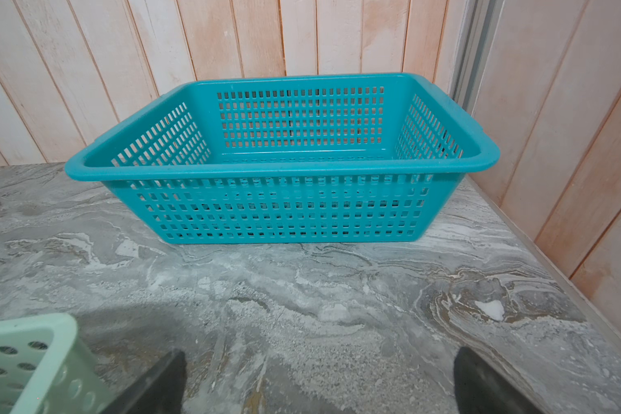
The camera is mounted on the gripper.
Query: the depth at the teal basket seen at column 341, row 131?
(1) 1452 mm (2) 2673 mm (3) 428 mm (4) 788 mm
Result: (3)
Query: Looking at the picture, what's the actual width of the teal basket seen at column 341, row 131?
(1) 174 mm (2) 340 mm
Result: (2)
